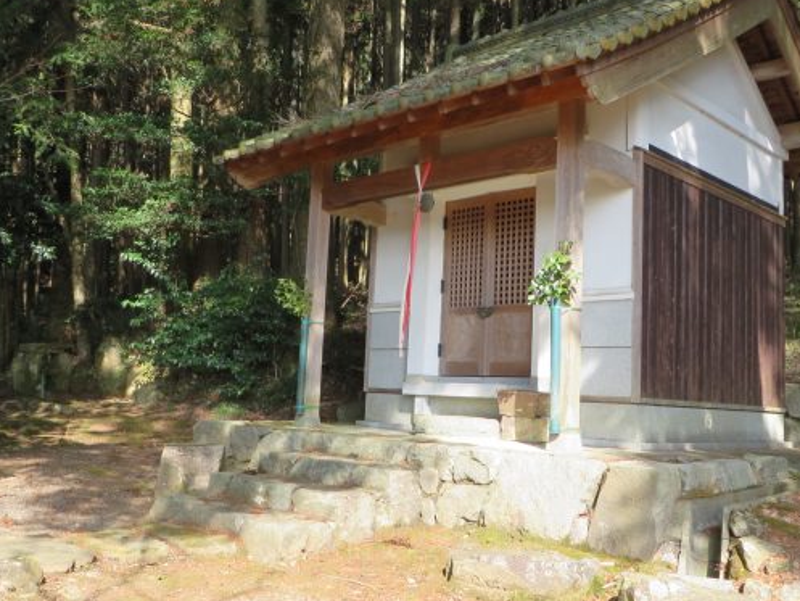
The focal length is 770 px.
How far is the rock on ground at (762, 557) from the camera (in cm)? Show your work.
Endpoints: (734, 544), (790, 565)
Real size ~ 34.3 cm
Size in pixels = sqrt((790 - 734)**2 + (565 - 544)**2) = 60 px
Depth = focal length * real size / size in pixels = 770 * 34.3 / 60 = 440.2 cm
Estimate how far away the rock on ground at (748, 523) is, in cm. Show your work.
Endpoints: (727, 524), (763, 524)
Real size ~ 22.4 cm
Size in pixels = 763 - 727 = 36 px
Depth = focal length * real size / size in pixels = 770 * 22.4 / 36 = 479.1 cm
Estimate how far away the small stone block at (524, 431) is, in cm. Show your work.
Endpoints: (499, 429), (548, 431)
Real size ~ 36.7 cm
Size in pixels = sqrt((548 - 499)**2 + (431 - 429)**2) = 49 px
Depth = focal length * real size / size in pixels = 770 * 36.7 / 49 = 576.7 cm
